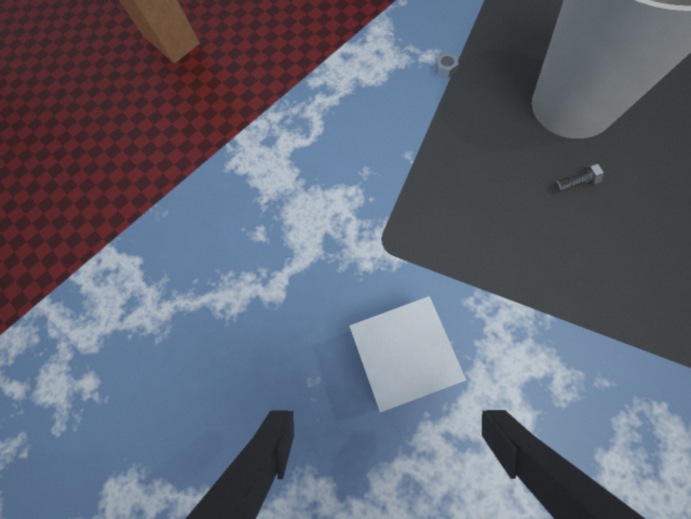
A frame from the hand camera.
**Is the bolt @ (581, 177) or is the nut @ (446, 61) the farther one from the camera?**
the nut

**Say which is nearer to the lens: the surface at (263, 275) or the surface at (396, 456).**
the surface at (396, 456)

**How long would a straight line from the cup @ (607, 61) to the block @ (406, 354) be? Measure in centimetres.**
19.8 centimetres

**Is the surface at (265, 79) located more distant from the camera compared to the cup @ (607, 61)? Answer yes or no.**
yes

